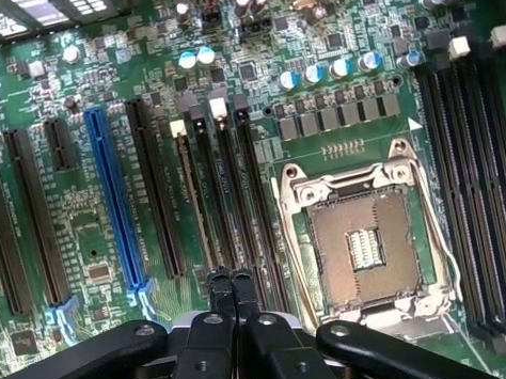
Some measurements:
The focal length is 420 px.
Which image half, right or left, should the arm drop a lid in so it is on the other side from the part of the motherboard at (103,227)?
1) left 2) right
2
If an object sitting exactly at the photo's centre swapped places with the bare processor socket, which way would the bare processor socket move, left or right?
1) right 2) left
2
